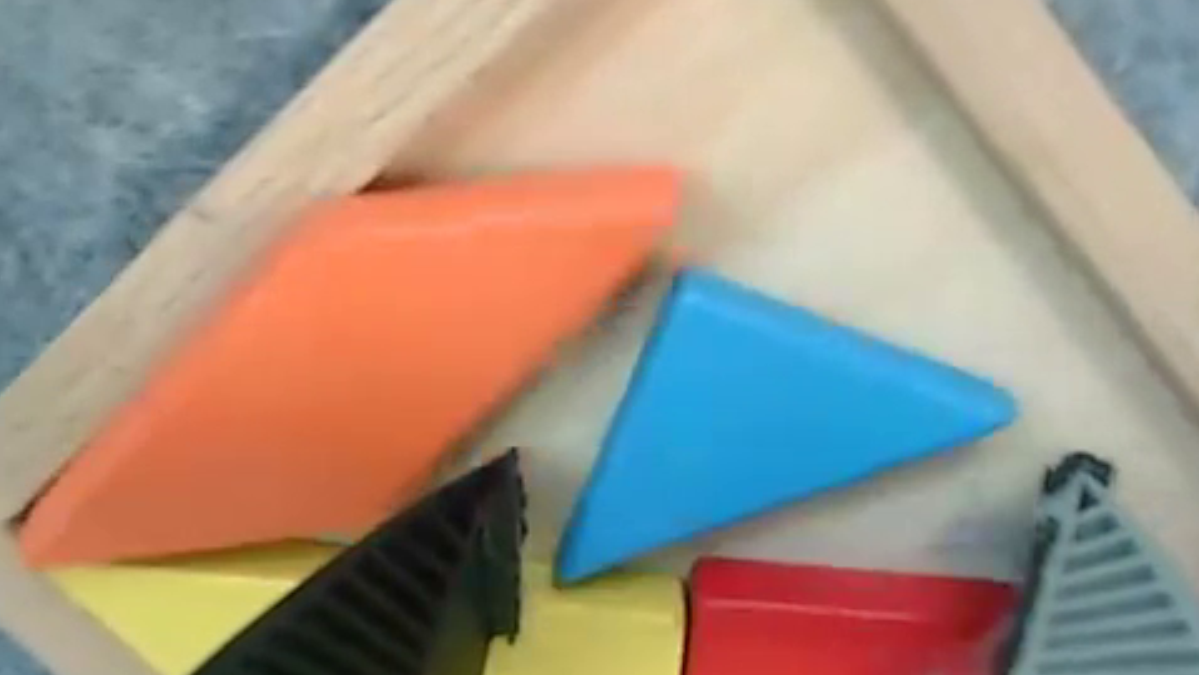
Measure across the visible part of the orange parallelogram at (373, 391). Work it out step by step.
True size ≈ 2.5 cm
Endpoints: (256, 270), (440, 459)
Size in the image = √((440 - 256)² + (459 - 270)²) = 264 px
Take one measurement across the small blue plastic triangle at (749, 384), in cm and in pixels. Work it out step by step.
True size ≈ 2.4 cm
Endpoints: (710, 272), (790, 502)
Size in the image = √((790 - 710)² + (502 - 272)²) = 244 px
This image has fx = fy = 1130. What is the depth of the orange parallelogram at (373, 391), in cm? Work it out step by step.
Distance from the camera = focal length · true size / size in the image = 1130 · 2.5 / 264 = 10.7 cm
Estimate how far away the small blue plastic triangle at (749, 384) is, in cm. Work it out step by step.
Distance from the camera = focal length · true size / size in the image = 1130 · 2.4 / 244 = 11.1 cm
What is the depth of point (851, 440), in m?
0.11
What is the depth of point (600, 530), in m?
0.11
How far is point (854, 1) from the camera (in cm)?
10.1
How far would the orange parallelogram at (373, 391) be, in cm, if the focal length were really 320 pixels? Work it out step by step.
Distance from the camera = focal length · true size / size in the image = 320 · 2.5 / 264 = 3.0 cm
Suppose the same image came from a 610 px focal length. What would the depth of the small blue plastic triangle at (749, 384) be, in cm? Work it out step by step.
Distance from the camera = focal length · true size / size in the image = 610 · 2.4 / 244 = 6.0 cm
